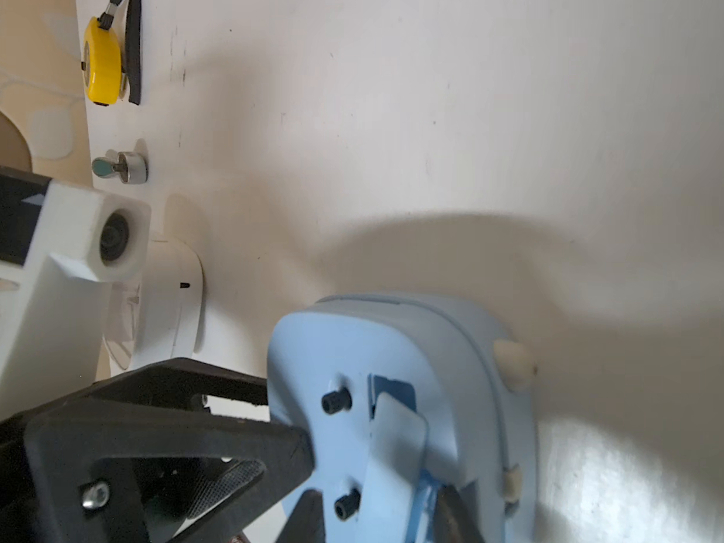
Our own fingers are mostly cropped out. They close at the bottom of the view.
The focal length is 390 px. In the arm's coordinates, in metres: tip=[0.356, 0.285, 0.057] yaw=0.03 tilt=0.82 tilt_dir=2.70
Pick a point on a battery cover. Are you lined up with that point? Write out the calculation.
Battery cover: pixel (394, 460)
Spot straight below the gripper: (397, 495)
Offset right in the image ≈ -0.001 m
Offset up in the image ≈ 0.008 m
Image right, in the arm's axes = (cos(yaw), sin(yaw)) = (cos(0.03), sin(0.03)) = (1.000, 0.030)
Image up, in the arm's axes = (-sin(yaw), cos(yaw)) = (-0.030, 1.000)
Move = offset right × image right + offset up × image up = -0.001 × (1.000, 0.030) + 0.008 × (-0.030, 1.000) = (-0.001, 0.008) m
New position = tip + move = (0.356, 0.285) + (-0.001, 0.008) = (0.355, 0.293) m
Distance to move = √((-0.001)² + 0.008²) = 0.008 m
Lined up (within 0.02 m)? 0.008 < 0.02, so yes
